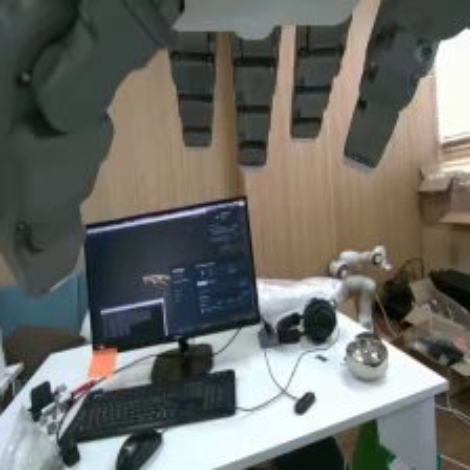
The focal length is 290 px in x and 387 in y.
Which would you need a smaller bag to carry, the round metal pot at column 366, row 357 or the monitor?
the round metal pot
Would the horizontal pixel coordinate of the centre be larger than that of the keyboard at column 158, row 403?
yes
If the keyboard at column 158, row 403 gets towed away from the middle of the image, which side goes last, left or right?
right
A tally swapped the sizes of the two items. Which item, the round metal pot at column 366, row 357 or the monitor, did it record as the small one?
the monitor
